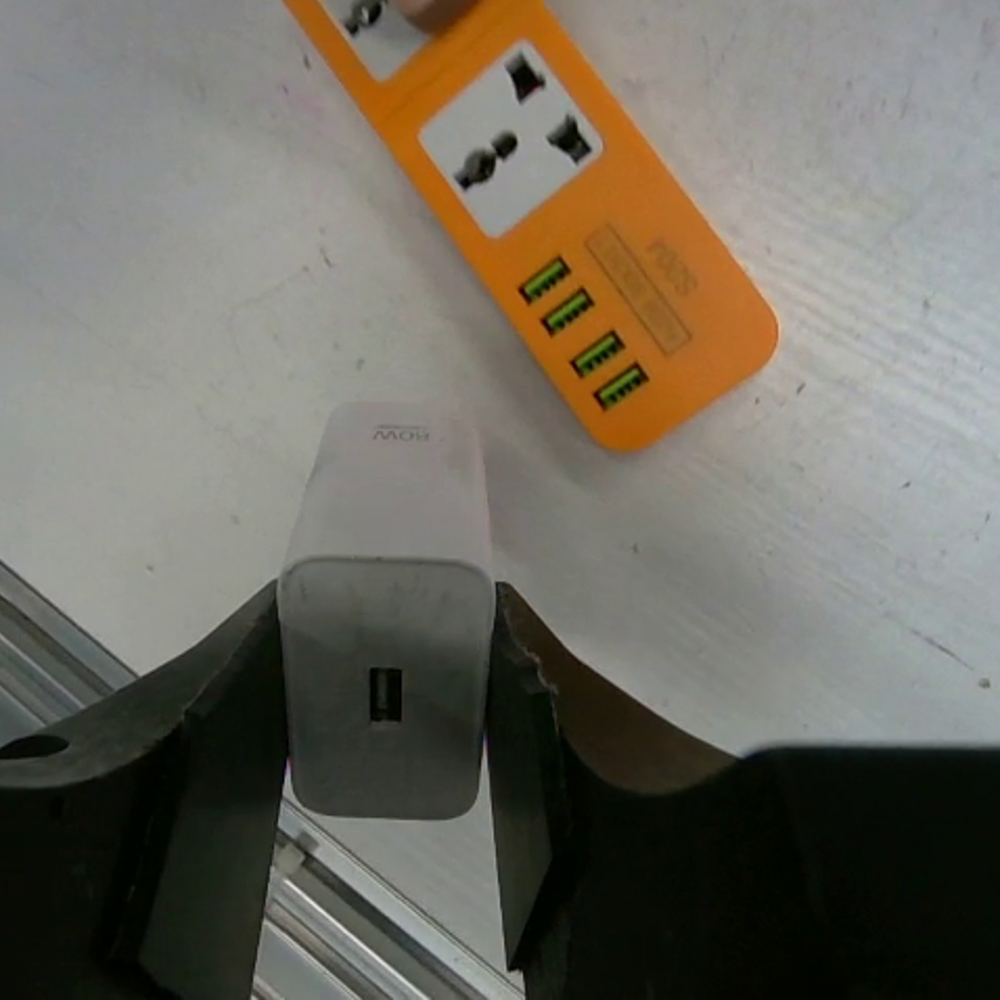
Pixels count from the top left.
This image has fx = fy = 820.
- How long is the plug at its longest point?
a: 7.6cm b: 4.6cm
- a
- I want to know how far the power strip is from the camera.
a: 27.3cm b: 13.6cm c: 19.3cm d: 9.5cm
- c
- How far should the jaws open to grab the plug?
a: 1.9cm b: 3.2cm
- b
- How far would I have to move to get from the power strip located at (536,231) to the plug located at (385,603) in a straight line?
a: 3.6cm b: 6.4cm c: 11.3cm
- c
